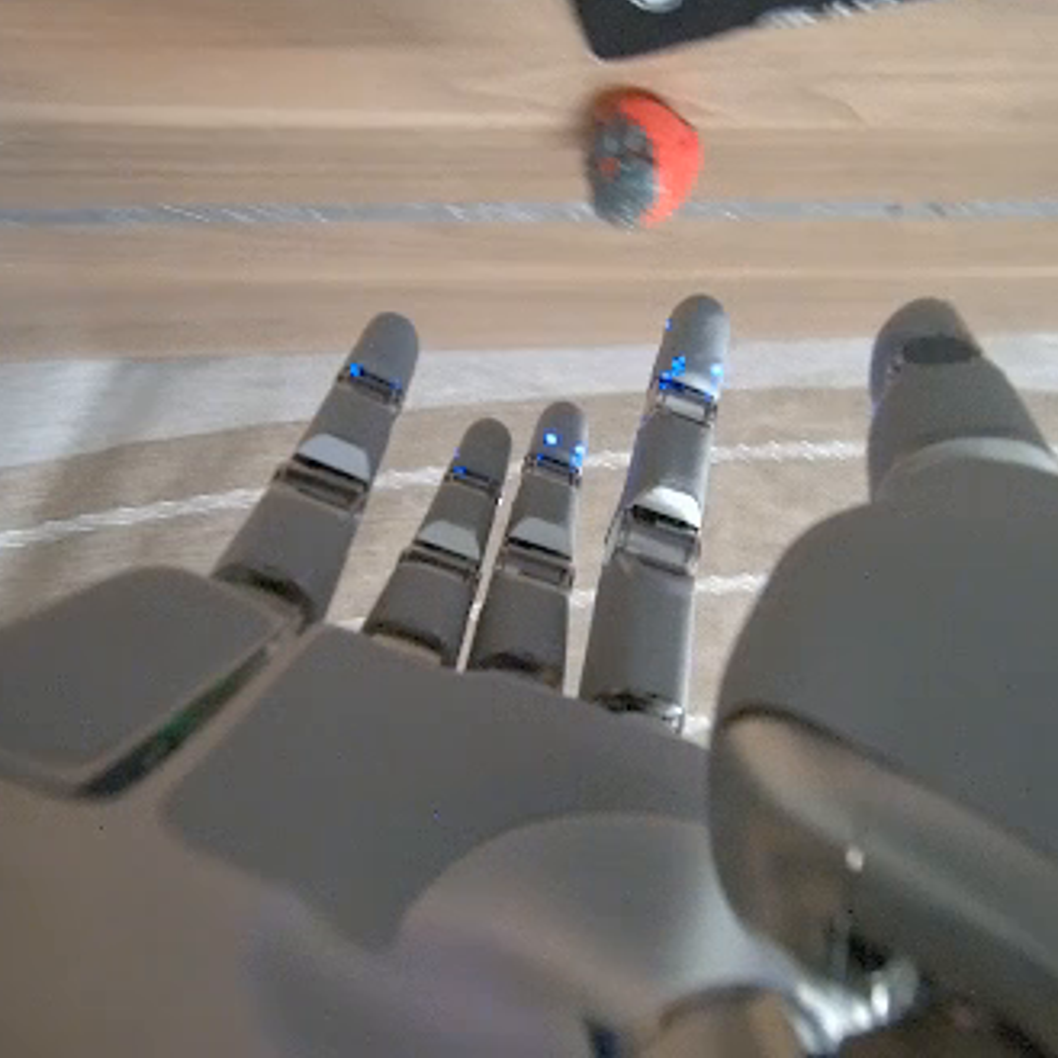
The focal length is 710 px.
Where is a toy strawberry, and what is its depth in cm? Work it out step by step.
Location: (644, 155)
Edge pixels: (583, 157), (702, 157)
Apparent size = 702 − 583 = 119 px
True size ≈ 4.7 cm
Distance from the camera = focal length × true size / apparent size = 710 × 4.7 / 119 = 28.0 cm
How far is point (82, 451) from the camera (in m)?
0.562
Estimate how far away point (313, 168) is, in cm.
30.0
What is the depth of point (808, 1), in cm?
20.7
